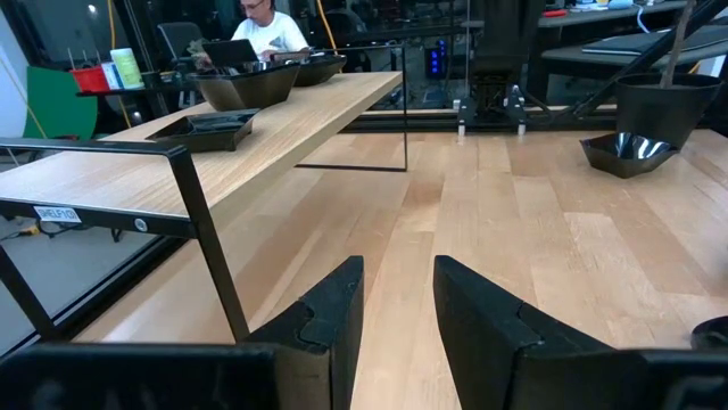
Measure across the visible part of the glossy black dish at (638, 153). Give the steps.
Physical span ≈ 11.4 cm
Opposite edges: (589, 162), (671, 144)
Span in the image = √((671 − 589)² + (162 − 144)²) = 84 px
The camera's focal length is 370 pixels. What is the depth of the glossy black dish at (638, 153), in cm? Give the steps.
Depth = focal length × physical span / span in the image = 370 × 11.4 / 84 = 50.2 cm
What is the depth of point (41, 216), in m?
0.207
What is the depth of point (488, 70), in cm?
63.6
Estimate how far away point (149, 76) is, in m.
2.464
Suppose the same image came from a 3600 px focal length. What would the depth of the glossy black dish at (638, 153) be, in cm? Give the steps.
Depth = focal length × physical span / span in the image = 3600 × 11.4 / 84 = 488.6 cm
